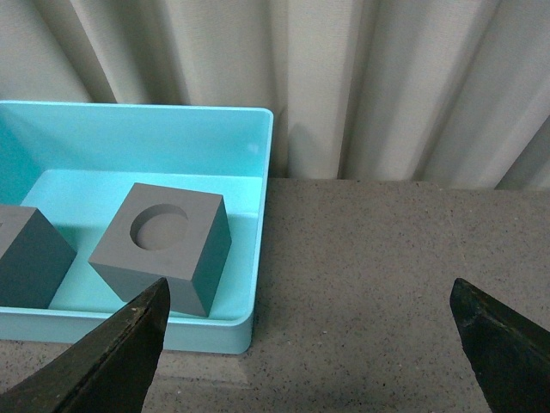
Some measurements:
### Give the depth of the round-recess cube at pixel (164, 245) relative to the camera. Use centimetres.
29.7

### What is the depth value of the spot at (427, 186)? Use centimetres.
43.9

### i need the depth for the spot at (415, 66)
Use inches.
13.5

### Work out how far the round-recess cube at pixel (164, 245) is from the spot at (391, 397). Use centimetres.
23.2

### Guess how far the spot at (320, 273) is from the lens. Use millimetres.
360

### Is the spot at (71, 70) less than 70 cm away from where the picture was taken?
yes

